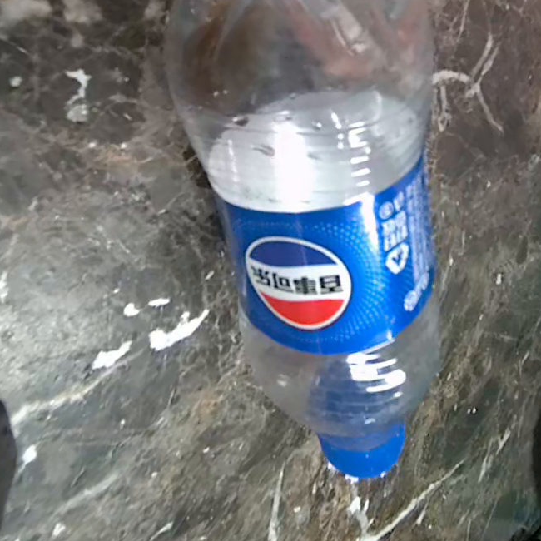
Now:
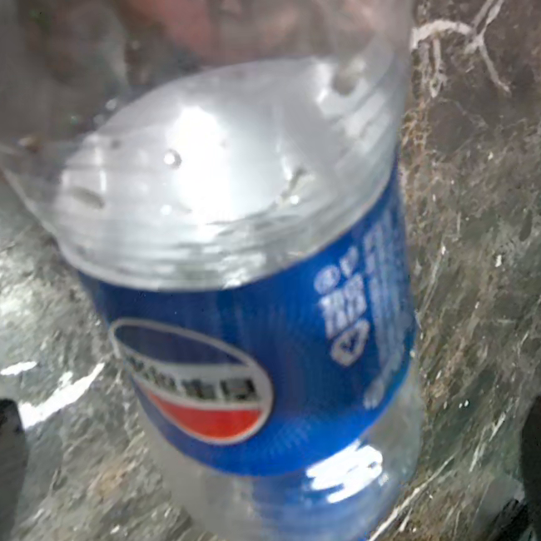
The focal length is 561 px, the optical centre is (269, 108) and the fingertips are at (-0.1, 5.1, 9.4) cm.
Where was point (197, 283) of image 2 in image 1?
[307, 207]
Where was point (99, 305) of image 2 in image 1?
[236, 235]
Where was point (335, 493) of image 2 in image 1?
[377, 385]
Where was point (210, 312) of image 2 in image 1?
[314, 228]
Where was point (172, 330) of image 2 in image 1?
[291, 240]
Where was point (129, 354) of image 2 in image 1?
[258, 266]
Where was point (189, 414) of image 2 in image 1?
[295, 306]
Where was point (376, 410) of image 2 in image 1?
[411, 314]
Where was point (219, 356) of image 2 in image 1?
[320, 258]
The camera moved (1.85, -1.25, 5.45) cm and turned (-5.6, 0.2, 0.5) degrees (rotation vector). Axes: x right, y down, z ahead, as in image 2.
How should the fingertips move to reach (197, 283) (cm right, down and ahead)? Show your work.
In image 1: (307, 207)
Lens distortion: small
With the camera's turn undone = (307, 207) rotated by (5.6, -0.2, -0.5) degrees = (305, 151)
Parallax in y = 151 - 283 = -132 px
Pixels from centre = 151 - 108 = 43 px
Depth = (focal length × move down - pixels from centre × move ahead) / parallax = (561 × (-1.25) - 43 × 5.45) / (-132) = (-701.25 - 234.35) / (-132) = -935.6 / (-132) = 7.1 cm
Right of the camera = (x - centre x) × depth / focal length = (197 - 269) × 7.1 / 561 = -0.9 cm
Down from the camera = (y - centre y) × depth / focal length = (283 - 108) × 7.1 / 561 = 2.2 cm
From the fingertips = (right, down, depth) - fingertips = (-0.9, 2.2, 7.1) - (-0.1, 5.1, 9.4) = (-0.8, -2.9, -2.3) cm
Between the fingers? no
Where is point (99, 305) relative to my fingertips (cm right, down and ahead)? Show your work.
In image 1: (236, 235)
Lens distortion: small
With the camera's turn undone = (236, 235) rotated by (5.6, -0.2, -0.5) degrees = (235, 179)
Parallax in x = 235 - 99 = 136 px
Pixels from centre = 235 - 269 = -34 px
Depth = (focal length × move right - pixels from centre × move ahead) / parallax = (561 × 1.85 - (-34) × 5.45) / 136 = (1037.85 - (-185.3)) / 136 = 1223.15 / 136 = 9.0 cm
Right of the camera ≈ -2.7 cm
Down from the camera ≈ 3.0 cm
From the fingertips = (right, down, depth) - fingertips = (-2.7, 3.0, 9.0) - (-0.1, 5.1, 9.4) = (-2.6, -2.1, -0.4) cm
Between the fingers? no
